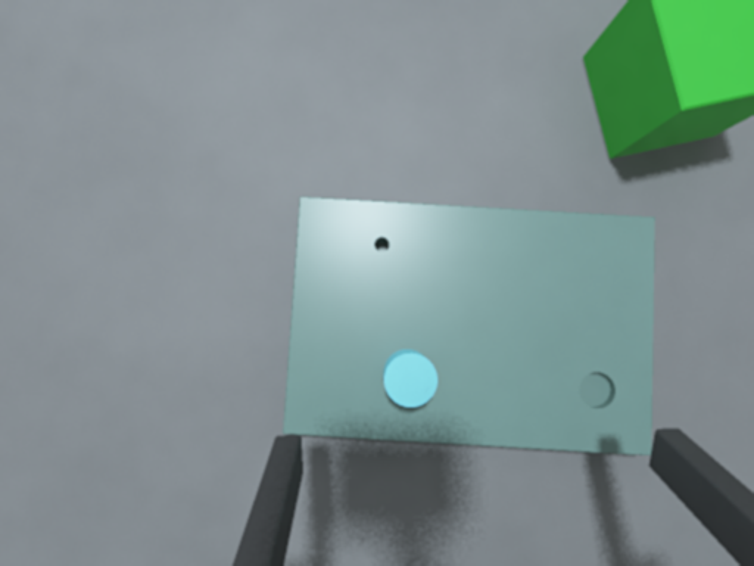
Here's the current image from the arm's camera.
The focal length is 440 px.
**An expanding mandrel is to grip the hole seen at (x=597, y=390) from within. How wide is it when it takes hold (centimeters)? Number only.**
1.5

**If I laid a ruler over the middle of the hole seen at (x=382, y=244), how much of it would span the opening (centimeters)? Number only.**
0.6

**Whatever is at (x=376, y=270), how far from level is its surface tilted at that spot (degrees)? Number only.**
0

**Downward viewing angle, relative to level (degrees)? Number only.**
86

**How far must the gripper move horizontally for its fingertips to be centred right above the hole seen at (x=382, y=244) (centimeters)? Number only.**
7.5

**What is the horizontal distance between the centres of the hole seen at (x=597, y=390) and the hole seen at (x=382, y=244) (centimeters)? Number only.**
10.5

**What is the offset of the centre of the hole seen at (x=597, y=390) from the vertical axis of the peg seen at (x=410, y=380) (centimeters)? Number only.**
7.7

